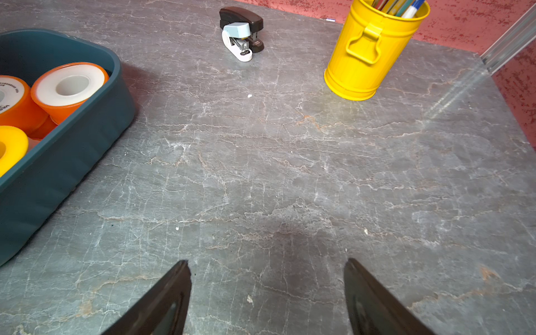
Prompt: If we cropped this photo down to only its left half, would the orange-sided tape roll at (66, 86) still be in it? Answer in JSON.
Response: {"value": "yes"}

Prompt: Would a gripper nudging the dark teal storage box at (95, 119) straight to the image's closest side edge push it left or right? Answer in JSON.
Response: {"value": "left"}

